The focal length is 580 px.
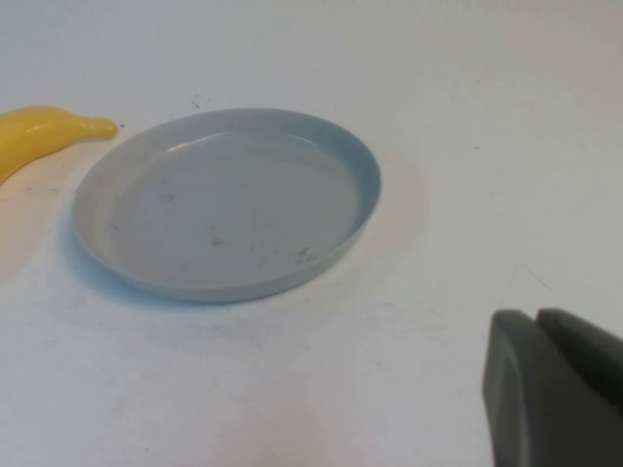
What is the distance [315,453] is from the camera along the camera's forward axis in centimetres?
24.3

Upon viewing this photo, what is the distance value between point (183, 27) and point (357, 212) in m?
0.33

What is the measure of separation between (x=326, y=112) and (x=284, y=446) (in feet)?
0.92

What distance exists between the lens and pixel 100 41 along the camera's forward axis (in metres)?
0.56

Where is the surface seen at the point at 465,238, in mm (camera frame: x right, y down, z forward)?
(94, -1, 340)

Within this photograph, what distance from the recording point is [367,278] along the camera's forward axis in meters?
0.32

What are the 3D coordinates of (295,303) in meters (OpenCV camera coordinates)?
(-0.004, 0.033, 0.305)

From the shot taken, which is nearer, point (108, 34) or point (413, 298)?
point (413, 298)

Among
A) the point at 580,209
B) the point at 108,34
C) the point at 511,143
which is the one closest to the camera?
the point at 580,209

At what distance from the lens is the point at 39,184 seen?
392 mm

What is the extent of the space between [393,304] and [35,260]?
0.666 feet

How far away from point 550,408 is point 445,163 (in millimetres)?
330

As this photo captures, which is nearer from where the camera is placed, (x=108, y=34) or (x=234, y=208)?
(x=234, y=208)

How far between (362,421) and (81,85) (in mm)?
385

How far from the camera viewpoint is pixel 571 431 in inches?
2.93

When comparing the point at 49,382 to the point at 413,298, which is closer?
the point at 49,382

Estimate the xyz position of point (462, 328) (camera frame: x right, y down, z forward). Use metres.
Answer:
(0.079, 0.044, 0.290)

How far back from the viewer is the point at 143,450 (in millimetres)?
246

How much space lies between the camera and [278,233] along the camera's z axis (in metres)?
0.34

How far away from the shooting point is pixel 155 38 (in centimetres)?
56.2

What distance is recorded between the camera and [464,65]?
19.84 inches

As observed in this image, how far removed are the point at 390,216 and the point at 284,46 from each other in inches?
10.23

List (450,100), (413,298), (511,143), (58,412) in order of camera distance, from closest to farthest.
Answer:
1. (58,412)
2. (413,298)
3. (511,143)
4. (450,100)
